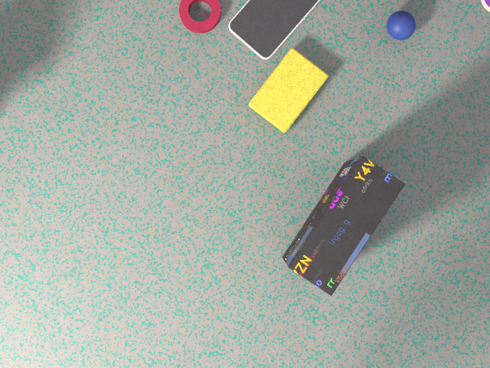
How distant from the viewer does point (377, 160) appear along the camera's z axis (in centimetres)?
123.0

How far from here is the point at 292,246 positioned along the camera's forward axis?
116.9cm

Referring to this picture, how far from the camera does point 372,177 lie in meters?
1.042

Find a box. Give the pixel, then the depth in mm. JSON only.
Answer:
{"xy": [342, 223], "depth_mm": 1041}

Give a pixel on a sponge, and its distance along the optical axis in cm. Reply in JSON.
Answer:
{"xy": [288, 90], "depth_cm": 120.5}

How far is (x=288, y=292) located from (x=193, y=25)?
15.36 inches

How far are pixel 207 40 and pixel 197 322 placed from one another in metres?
0.392

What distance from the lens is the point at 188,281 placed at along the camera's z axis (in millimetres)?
1228

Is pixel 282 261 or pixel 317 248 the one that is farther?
pixel 282 261

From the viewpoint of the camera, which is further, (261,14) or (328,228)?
(261,14)

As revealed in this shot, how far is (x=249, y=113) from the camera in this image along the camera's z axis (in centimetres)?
123.1

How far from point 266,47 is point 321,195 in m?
0.219

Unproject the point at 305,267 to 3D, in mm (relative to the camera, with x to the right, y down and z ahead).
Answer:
(72, 99, 1040)

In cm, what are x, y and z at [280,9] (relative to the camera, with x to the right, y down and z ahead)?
(4.9, -24.1, 122.5)

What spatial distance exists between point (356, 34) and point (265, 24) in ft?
0.420

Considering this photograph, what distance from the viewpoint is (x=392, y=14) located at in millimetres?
1206

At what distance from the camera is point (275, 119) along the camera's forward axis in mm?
1205

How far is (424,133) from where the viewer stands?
1.231 metres
